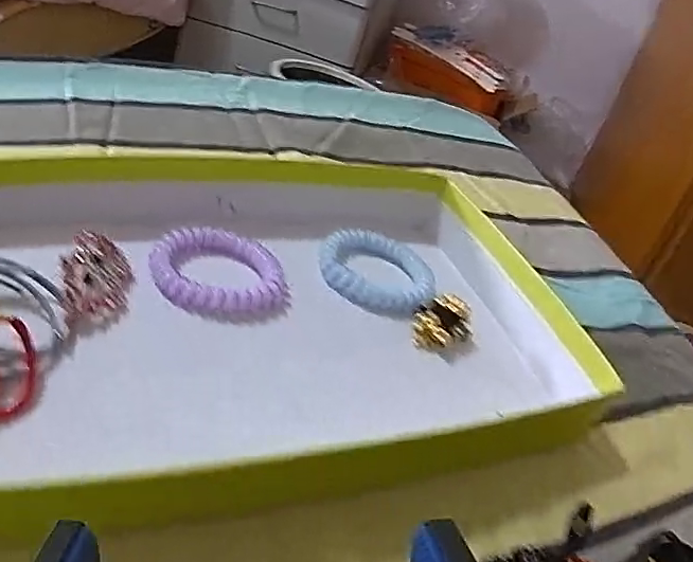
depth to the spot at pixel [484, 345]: 29 cm
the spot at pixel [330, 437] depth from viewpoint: 21 cm
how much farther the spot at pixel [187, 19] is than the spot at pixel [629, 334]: 96 cm
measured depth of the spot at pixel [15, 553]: 15 cm
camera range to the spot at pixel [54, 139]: 31 cm
